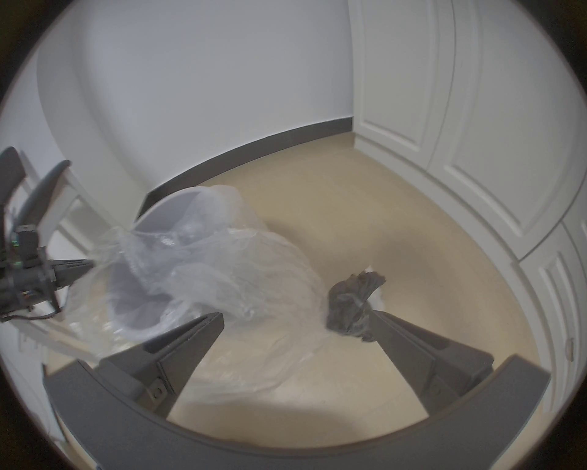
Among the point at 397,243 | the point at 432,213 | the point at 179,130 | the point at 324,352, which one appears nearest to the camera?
the point at 324,352

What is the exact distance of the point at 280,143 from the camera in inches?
29.70

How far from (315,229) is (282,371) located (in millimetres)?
349

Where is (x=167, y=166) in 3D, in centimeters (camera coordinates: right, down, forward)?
(-59.3, -32.4, 58.3)

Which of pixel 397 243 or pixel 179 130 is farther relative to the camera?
pixel 179 130

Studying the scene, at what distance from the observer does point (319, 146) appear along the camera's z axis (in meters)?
0.76

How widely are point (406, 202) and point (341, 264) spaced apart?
329mm

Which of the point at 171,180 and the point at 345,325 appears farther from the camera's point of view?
the point at 171,180

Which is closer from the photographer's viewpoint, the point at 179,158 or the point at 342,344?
the point at 342,344

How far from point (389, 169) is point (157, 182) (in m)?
1.08

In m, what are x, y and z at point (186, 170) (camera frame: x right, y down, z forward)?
(-0.518, -0.316, 0.643)

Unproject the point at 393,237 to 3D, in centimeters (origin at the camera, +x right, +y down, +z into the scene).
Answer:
(27.4, 0.6, 38.6)

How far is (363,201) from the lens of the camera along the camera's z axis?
480mm

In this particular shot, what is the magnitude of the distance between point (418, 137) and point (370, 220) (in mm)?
328

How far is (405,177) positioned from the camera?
513 mm

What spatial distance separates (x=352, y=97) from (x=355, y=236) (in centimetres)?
84.2

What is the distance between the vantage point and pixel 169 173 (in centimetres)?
60.8

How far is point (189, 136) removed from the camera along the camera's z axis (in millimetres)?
543

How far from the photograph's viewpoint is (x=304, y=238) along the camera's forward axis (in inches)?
16.87

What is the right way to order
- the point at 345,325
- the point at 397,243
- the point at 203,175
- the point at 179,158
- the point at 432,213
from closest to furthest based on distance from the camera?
the point at 345,325 → the point at 397,243 → the point at 432,213 → the point at 179,158 → the point at 203,175

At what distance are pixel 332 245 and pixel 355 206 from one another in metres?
0.17

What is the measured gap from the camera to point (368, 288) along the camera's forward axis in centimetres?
17.6

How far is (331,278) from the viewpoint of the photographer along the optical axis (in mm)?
350
